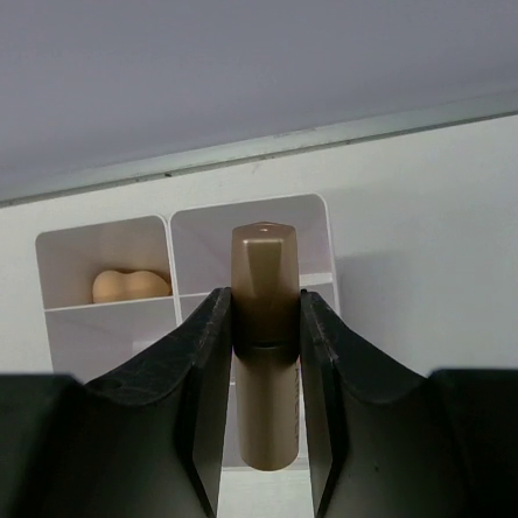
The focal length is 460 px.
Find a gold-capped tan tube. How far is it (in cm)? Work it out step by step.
Location: (265, 289)
Edges: (265, 223), (265, 469)
Apparent span = 469 - 223 = 246 px
Actual span: about 7.6 cm
Distance from the camera = focal length * actual span / apparent span = 460 * 7.6 / 246 = 14.2 cm
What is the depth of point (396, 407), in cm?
4.2
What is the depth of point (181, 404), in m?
0.066
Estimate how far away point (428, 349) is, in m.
0.338
